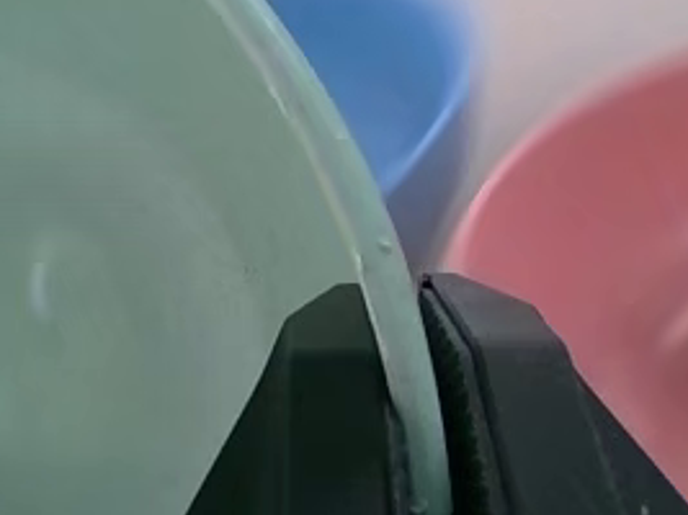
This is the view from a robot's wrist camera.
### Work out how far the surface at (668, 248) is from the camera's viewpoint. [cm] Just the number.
27.0

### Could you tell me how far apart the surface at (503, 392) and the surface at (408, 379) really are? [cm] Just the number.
0.7

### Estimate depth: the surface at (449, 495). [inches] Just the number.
2.8

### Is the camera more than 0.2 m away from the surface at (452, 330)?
no

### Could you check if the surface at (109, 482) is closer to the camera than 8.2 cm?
no

